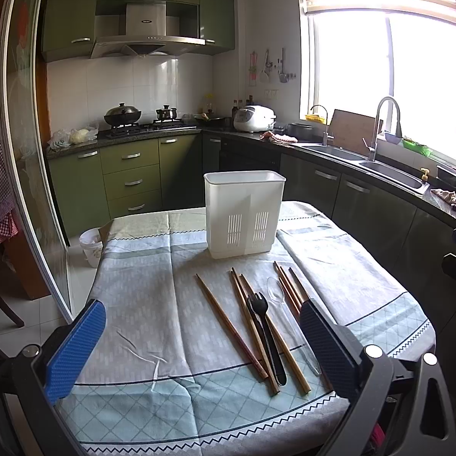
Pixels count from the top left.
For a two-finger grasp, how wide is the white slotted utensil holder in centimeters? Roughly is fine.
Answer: ~14 cm
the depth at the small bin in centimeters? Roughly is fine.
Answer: ~144 cm
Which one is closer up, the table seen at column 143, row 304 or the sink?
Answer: the table
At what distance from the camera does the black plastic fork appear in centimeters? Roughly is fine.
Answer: ~31 cm
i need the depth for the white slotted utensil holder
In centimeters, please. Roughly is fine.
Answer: ~42 cm
